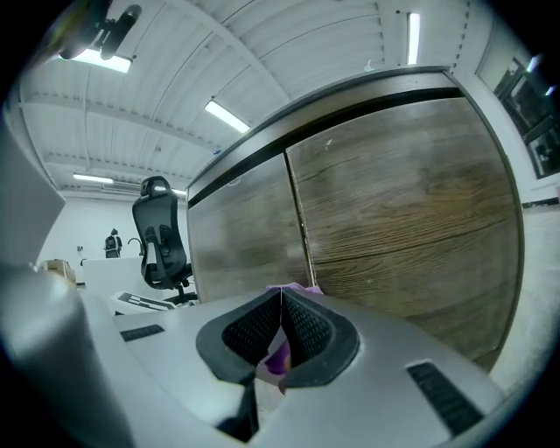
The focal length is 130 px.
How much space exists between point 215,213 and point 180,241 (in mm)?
813

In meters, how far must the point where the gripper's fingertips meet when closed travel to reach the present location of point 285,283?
0.117

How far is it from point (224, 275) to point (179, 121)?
300.0 cm

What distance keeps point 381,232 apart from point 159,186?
1280mm

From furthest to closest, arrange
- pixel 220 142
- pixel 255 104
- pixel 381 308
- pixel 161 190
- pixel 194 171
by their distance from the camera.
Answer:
pixel 194 171
pixel 220 142
pixel 255 104
pixel 161 190
pixel 381 308

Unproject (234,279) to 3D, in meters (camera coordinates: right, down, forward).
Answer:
(-0.103, 0.125, 0.273)

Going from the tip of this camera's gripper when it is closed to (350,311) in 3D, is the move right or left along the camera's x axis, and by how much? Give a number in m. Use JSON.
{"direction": "right", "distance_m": 0.049}

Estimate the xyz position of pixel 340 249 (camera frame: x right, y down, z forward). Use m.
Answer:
(0.083, 0.036, 0.173)

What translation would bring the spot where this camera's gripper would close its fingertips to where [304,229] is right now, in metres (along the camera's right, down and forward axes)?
(0.042, -0.044, 0.094)

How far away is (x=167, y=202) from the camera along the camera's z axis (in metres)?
0.795

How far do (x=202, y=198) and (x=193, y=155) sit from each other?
3455mm

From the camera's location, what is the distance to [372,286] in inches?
5.84

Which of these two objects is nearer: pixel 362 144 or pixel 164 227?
pixel 362 144

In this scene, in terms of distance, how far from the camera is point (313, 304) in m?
0.078

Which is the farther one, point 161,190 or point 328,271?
point 161,190

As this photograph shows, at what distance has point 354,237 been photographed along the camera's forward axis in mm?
164

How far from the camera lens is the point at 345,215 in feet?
0.561

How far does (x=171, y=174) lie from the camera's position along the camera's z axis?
3.089 m

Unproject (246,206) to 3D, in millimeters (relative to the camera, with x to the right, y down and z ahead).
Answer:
(-70, -35, 260)

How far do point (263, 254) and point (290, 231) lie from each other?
6.7cm

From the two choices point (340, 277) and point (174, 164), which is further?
point (174, 164)

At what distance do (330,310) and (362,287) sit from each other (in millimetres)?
123

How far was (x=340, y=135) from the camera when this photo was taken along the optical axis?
0.171 m

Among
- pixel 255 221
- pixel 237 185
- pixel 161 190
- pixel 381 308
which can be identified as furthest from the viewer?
pixel 161 190

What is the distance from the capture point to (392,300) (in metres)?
0.132

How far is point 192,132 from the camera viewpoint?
206.9 cm

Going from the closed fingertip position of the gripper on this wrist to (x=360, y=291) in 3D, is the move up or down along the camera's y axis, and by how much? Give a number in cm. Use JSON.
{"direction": "down", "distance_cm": 4.2}
